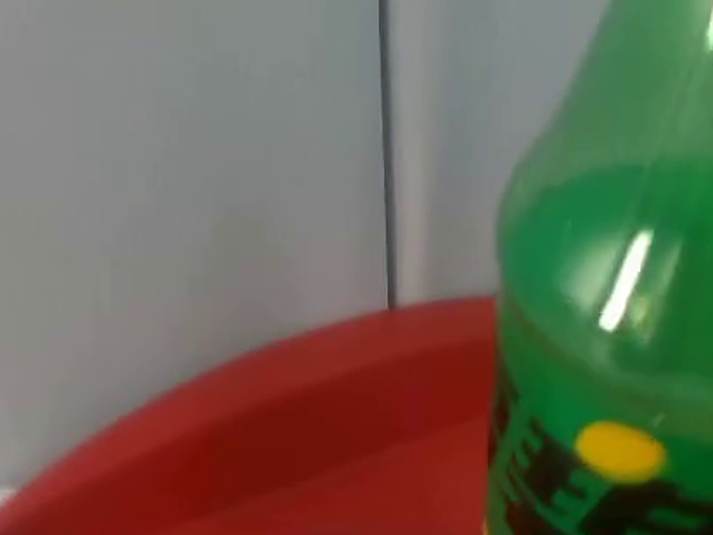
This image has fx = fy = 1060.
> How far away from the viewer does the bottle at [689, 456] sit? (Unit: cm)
12.9 cm
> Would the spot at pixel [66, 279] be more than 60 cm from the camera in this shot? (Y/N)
N
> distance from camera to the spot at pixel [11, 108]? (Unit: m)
0.261 m
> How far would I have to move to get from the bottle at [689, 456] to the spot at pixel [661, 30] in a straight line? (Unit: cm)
20.3 cm
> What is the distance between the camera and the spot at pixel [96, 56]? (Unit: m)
0.260 m
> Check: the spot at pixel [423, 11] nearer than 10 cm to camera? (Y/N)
N
